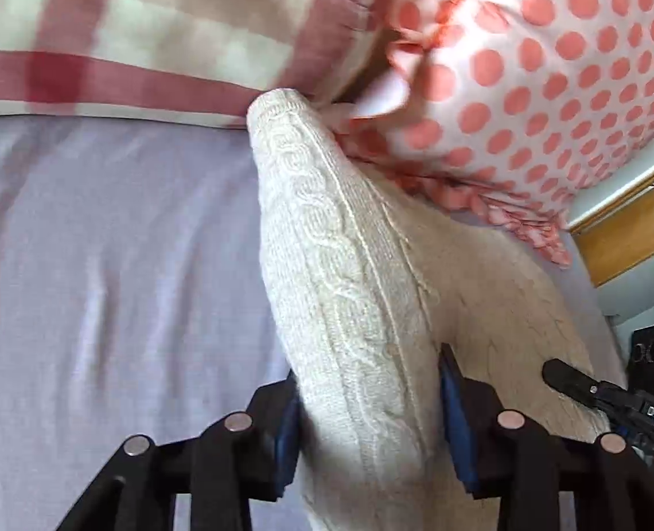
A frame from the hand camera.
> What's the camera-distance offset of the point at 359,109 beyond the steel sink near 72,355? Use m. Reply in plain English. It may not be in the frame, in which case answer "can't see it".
can't see it
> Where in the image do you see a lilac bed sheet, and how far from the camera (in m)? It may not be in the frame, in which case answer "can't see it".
79,296, 0.120m
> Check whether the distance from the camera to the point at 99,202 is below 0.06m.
Nope
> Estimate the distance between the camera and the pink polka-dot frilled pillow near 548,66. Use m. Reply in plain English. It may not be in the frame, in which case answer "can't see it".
The z-distance from the camera to the pink polka-dot frilled pillow near 548,66 is 0.201m.
